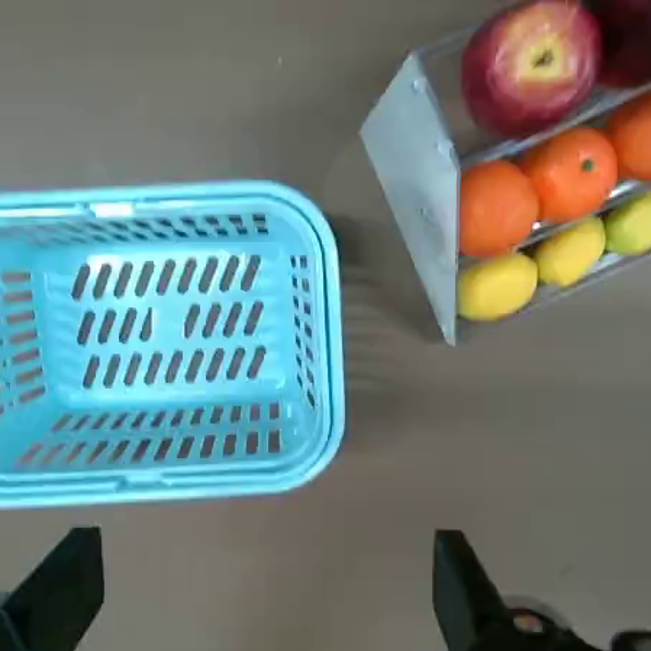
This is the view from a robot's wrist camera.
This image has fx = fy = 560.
Prompt: How far off is the apple at (x=532, y=61) from the hand's fingertips, in mm?
Response: 309

